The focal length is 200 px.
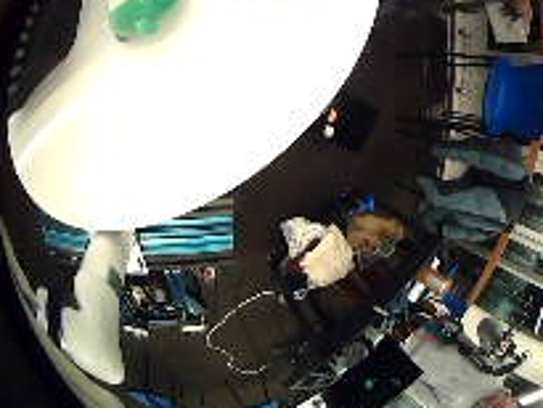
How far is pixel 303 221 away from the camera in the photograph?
1.206 metres

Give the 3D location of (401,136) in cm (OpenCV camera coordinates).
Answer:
(103.3, -54.9, 131.8)

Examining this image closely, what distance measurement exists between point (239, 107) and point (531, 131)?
1410 millimetres

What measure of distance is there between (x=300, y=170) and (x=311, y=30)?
93.6 centimetres

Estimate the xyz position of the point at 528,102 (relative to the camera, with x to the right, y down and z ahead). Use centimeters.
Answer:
(129.2, -51.0, 33.2)

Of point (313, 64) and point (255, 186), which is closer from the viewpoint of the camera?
point (313, 64)

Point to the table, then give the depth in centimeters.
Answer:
[199, 96], 31.4 centimeters

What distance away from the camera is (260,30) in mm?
278

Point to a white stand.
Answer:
(88, 295)

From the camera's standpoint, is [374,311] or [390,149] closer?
[374,311]

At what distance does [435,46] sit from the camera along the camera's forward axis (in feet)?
3.271

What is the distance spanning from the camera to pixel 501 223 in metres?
0.642

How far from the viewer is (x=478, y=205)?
67.9 cm

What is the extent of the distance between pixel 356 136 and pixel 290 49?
0.845 m

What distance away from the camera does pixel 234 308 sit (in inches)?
60.91

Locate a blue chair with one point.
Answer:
(525,96)

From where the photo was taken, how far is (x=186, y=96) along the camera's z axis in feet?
1.014

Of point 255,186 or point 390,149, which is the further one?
point 390,149

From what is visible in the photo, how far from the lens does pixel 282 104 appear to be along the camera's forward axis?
34.8 centimetres

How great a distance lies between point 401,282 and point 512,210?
767 mm
